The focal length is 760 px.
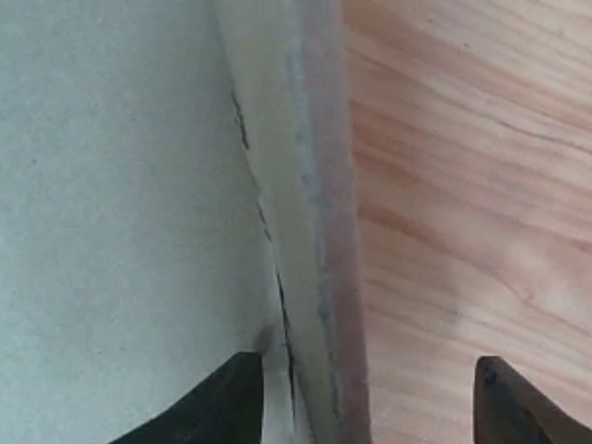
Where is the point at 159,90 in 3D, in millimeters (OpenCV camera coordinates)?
(-22, -21, 128)

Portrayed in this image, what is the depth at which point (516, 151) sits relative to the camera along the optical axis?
0.471ft

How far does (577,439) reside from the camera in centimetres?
9.5

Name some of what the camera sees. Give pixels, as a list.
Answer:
- upright wall [303, 102]

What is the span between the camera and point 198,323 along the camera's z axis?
5.78 inches

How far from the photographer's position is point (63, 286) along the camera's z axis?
0.140 meters

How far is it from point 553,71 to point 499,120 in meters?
0.013

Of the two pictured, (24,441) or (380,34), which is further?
(24,441)

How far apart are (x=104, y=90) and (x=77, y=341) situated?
4.8cm

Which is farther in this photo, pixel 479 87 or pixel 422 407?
pixel 422 407

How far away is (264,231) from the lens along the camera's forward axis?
13.9cm

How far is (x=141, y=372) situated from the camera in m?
0.150

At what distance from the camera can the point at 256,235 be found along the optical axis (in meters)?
0.141

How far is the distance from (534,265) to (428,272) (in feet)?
0.076

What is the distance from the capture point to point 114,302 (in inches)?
5.60

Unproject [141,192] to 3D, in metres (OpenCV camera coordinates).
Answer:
(-0.026, -0.005, 0.135)
